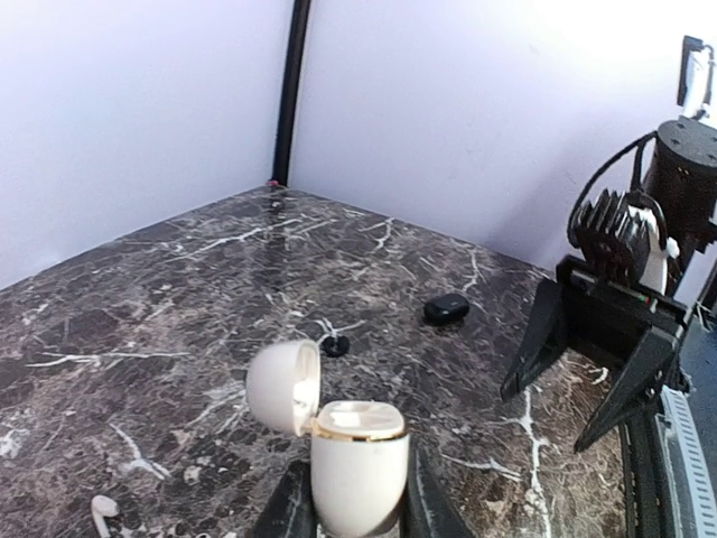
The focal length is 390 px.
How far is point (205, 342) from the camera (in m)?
0.357
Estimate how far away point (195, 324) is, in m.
0.378
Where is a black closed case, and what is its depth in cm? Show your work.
Location: (447, 306)
Edges: (442, 296), (449, 323)
Span in pixels = √((449 − 442)² + (323 − 296)²) = 28 px
Actual span ≈ 3.4 cm
Distance from the camera = focal length × actual span / span in pixels = 390 × 3.4 / 28 = 47.4 cm
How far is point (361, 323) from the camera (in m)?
0.427
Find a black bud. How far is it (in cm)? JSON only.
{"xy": [335, 345], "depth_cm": 37.7}
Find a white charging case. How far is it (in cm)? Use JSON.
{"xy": [359, 460], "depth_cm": 7.0}
